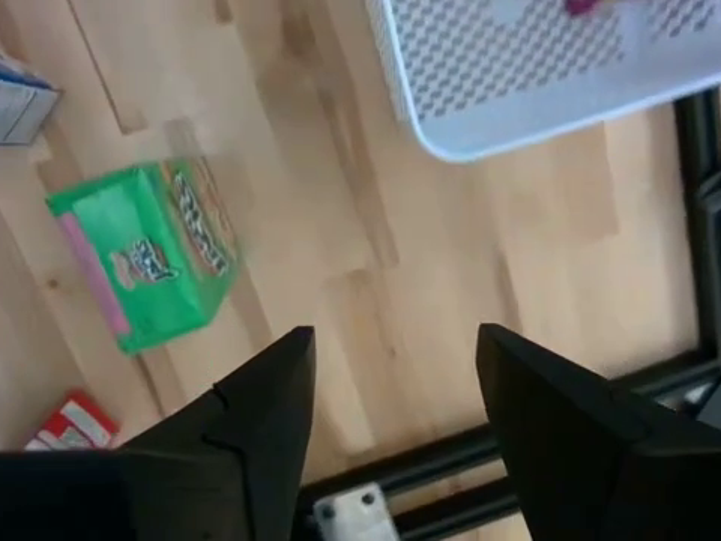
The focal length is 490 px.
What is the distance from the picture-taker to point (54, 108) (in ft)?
0.95

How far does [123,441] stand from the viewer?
34.8 centimetres

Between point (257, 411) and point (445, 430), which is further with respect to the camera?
point (445, 430)

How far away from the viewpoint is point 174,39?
0.29 m

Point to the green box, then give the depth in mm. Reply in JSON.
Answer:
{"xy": [147, 257], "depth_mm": 199}

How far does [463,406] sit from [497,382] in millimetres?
299

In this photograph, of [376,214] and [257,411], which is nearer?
[257,411]

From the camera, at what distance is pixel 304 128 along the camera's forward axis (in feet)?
1.02

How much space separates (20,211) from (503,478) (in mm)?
400

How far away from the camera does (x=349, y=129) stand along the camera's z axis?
1.033 feet

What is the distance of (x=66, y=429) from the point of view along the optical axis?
0.31 metres

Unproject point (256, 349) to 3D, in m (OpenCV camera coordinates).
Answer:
(-0.073, 0.055, 0.344)

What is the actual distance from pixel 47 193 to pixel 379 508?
1.043 feet

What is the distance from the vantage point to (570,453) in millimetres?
69

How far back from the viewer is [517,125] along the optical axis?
28.0 cm

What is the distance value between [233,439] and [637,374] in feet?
1.34

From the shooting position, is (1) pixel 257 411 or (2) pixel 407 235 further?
(2) pixel 407 235

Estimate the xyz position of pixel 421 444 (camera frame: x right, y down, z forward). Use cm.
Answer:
(4.8, 13.5, 38.0)
